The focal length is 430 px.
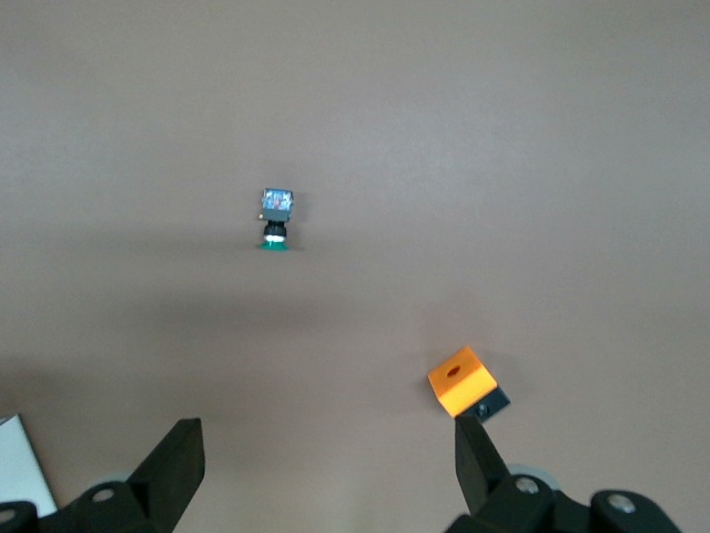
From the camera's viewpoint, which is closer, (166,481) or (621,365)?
(166,481)

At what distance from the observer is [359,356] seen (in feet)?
2.006

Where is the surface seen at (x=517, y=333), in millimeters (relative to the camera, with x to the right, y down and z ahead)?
(227, 93, 609)

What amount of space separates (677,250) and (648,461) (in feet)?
1.061

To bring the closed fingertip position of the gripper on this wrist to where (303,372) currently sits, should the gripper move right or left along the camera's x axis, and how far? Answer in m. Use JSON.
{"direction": "left", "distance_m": 0.067}

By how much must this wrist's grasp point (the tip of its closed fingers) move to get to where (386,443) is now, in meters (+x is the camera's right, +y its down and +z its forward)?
(0.054, 0.200, 0.472)

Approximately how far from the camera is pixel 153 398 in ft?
2.020

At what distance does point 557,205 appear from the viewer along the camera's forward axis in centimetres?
58.0

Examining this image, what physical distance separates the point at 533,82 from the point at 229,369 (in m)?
0.565

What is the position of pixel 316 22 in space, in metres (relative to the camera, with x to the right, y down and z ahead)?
(-0.051, -0.308, 0.535)

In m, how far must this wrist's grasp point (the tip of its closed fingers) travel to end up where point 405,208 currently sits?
0.443

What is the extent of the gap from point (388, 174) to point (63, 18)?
17.68 inches

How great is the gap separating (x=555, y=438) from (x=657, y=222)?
342 mm

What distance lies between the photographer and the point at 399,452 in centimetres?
63.8

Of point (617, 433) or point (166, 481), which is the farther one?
point (617, 433)

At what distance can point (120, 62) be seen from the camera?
53.9cm

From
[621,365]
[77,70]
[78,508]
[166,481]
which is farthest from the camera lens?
[621,365]

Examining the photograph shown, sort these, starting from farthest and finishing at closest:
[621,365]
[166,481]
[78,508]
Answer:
[621,365] > [166,481] > [78,508]

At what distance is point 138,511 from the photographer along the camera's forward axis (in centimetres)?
9.9

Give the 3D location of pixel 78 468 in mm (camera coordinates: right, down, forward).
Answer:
(-415, 297, 632)

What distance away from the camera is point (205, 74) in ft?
1.783

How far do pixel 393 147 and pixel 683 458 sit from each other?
639 millimetres

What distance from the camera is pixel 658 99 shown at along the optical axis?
55.8 cm

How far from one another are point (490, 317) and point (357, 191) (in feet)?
0.839

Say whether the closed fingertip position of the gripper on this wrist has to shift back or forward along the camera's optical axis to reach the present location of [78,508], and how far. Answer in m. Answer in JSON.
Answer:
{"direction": "back", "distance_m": 0.063}

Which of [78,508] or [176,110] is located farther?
[176,110]

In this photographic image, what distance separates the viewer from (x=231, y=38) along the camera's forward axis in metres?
0.537
